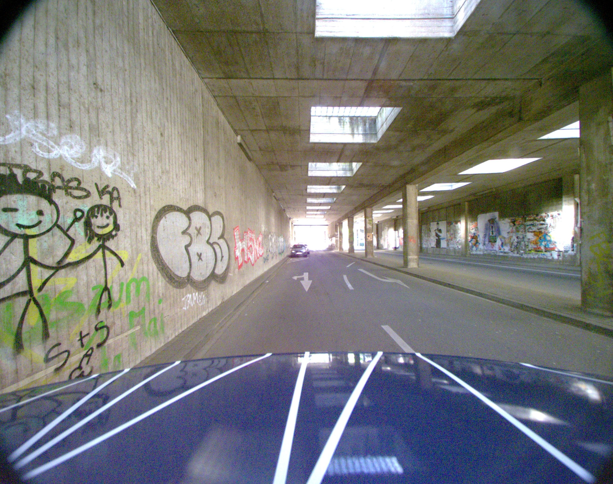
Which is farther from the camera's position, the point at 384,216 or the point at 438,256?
the point at 384,216

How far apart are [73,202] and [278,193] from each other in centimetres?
1298

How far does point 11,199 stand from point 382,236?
39.2m

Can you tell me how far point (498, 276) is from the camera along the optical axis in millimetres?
9155

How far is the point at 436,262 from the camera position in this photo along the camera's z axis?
50.1 feet

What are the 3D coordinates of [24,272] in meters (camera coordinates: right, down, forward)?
(-2.16, 0.22, 1.64)

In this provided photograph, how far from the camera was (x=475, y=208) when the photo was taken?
16.9 m

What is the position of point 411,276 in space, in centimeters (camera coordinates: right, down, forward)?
(433, 133, 898)

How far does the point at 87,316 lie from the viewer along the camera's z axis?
2087mm

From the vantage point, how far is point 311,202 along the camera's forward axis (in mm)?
18582

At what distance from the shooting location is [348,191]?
13947 millimetres

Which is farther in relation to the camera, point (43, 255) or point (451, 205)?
point (451, 205)

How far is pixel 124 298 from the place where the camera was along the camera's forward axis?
2.53 meters

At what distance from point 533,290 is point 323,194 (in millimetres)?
11237

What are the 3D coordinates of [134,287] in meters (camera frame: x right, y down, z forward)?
(-2.15, 0.54, 2.68)

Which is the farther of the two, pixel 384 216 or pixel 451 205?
pixel 384 216

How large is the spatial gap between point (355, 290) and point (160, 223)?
5.94 metres

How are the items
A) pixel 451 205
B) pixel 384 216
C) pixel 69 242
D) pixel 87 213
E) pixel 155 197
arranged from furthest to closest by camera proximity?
pixel 384 216 → pixel 451 205 → pixel 155 197 → pixel 87 213 → pixel 69 242

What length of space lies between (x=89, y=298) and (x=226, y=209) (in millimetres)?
4030

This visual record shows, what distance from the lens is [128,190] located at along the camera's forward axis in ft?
8.61

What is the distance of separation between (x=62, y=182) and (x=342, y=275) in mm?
9618

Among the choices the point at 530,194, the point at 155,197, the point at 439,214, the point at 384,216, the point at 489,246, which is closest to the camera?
the point at 155,197

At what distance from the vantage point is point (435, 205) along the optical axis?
21.6 metres
